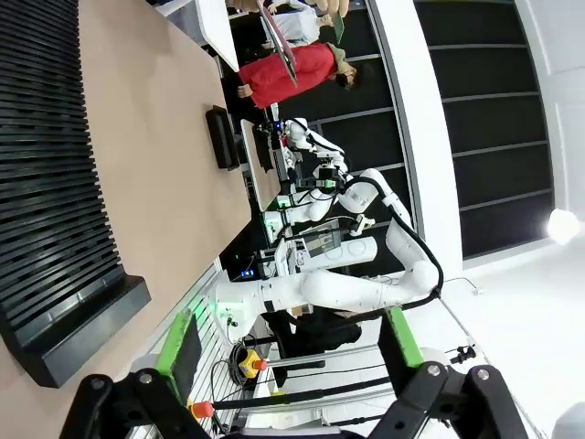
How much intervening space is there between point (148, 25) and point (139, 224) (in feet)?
1.386

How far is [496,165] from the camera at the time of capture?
182.49 inches

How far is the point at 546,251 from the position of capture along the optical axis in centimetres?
459.3

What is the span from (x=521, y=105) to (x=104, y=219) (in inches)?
235.89

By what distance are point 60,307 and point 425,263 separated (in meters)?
0.987

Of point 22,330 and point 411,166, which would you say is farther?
point 411,166

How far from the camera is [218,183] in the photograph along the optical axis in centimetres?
86.4

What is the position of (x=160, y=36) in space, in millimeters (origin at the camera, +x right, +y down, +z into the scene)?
(-286, -409, 601)

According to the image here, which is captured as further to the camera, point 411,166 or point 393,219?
point 411,166

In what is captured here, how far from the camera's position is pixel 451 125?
4.539 meters

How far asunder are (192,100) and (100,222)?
54.0 cm

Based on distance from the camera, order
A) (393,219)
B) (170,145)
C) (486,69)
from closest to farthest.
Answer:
(170,145) → (393,219) → (486,69)

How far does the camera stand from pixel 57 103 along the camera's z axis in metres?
0.264

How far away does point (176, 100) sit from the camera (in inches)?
25.96

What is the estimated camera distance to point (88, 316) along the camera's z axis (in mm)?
245

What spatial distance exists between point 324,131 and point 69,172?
4820 mm

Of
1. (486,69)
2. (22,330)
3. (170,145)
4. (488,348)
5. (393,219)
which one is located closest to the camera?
(22,330)

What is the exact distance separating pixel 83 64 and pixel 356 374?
366.4cm

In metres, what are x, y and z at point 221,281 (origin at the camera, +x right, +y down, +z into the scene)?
(-0.233, 0.187, 1.068)

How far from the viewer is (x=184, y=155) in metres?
0.660

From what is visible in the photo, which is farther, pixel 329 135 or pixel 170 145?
pixel 329 135

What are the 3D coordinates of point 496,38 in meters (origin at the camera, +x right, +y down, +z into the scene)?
(3.334, -3.022, 4.057)

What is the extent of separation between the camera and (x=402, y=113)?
14.778ft
